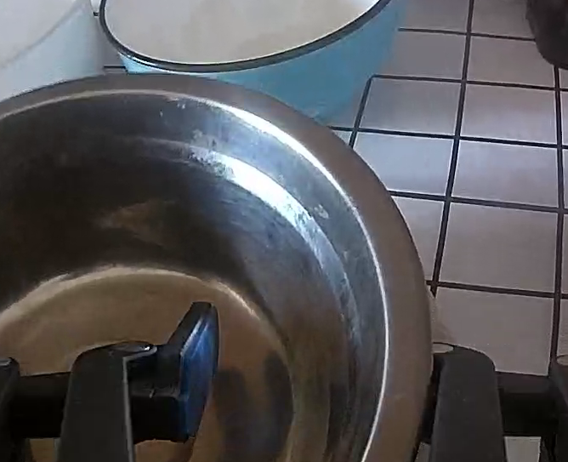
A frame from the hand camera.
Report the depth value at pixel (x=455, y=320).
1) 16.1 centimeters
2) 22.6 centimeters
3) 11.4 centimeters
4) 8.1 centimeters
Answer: 2) 22.6 centimeters
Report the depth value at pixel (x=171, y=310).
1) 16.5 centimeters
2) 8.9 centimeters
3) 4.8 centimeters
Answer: 1) 16.5 centimeters
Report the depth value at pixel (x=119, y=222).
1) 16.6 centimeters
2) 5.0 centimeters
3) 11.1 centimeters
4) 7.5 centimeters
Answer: 1) 16.6 centimeters
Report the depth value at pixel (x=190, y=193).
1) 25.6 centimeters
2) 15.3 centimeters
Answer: 2) 15.3 centimeters
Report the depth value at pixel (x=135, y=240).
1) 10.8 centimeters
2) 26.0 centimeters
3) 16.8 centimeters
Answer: 3) 16.8 centimeters
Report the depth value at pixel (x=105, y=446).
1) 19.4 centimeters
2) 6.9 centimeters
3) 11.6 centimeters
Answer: 2) 6.9 centimeters
